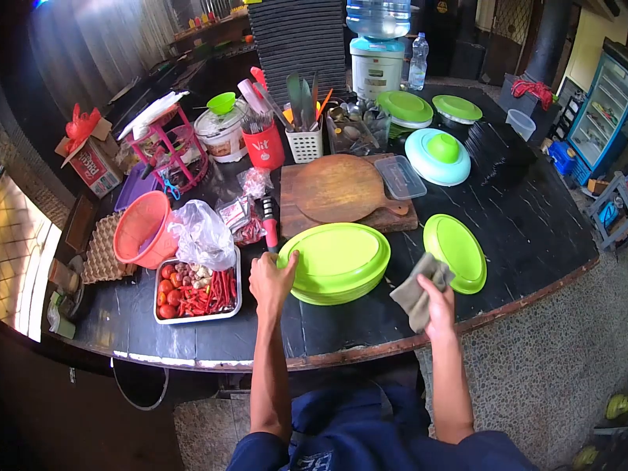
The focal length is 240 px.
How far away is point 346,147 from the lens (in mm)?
761

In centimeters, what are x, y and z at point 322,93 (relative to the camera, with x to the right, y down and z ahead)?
(1.8, -43.9, 65.2)

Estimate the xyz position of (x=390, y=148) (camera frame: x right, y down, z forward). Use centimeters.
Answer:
(27.8, -32.2, 81.2)

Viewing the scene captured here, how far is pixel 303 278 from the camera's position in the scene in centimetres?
48.6

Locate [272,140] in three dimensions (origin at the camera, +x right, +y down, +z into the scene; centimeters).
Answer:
(-13.7, -30.2, 72.1)

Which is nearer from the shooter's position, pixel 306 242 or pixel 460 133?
pixel 306 242

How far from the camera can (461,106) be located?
75.3 centimetres

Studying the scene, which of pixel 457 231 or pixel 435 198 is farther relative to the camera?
pixel 435 198

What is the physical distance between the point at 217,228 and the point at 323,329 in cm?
35.8

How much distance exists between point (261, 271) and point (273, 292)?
0.180 feet

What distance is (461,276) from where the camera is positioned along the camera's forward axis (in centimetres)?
50.9

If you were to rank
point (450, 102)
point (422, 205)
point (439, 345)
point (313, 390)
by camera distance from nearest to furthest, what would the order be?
point (439, 345) → point (313, 390) → point (422, 205) → point (450, 102)

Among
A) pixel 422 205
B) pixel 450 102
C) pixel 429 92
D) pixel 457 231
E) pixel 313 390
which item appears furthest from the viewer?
pixel 429 92

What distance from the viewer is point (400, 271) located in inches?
22.86

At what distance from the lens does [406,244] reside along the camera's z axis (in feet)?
2.01

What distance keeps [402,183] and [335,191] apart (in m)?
0.20

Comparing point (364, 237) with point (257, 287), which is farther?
point (364, 237)

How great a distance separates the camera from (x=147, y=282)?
647 millimetres

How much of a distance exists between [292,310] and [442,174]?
0.59 metres

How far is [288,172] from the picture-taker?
73.5 centimetres

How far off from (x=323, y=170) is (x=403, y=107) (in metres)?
0.40

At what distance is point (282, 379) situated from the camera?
381mm

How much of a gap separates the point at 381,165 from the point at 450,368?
0.59m
